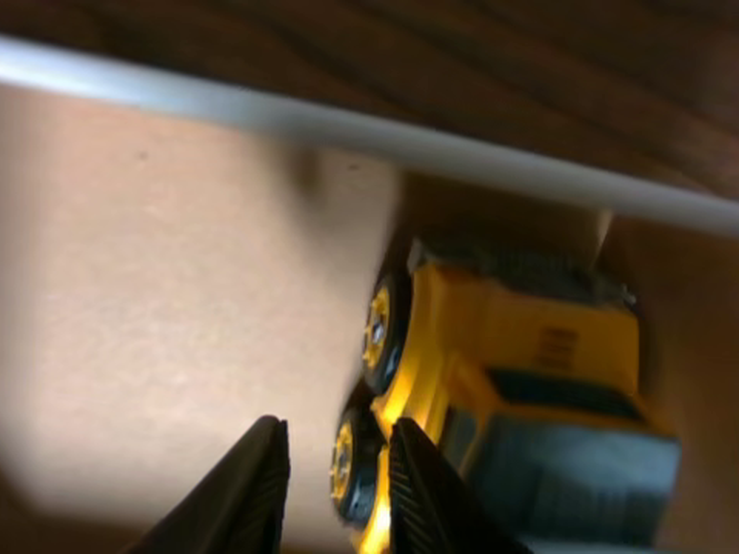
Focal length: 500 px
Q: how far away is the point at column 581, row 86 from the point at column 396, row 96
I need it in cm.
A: about 5.3 centimeters
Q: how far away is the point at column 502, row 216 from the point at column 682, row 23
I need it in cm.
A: about 7.1 centimeters
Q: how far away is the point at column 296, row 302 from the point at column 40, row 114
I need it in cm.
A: about 8.6 centimeters
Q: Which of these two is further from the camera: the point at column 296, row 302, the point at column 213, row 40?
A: the point at column 296, row 302
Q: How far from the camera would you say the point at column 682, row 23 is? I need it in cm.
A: about 14.3 centimeters
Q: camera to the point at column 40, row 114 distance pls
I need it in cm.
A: about 12.4 centimeters
